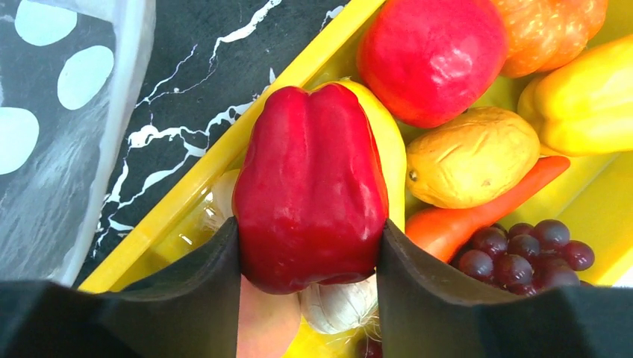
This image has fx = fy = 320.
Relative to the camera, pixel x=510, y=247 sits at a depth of 0.219 m.
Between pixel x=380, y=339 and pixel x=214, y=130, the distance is 0.206 m.
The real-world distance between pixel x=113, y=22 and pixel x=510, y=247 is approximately 0.296 m.
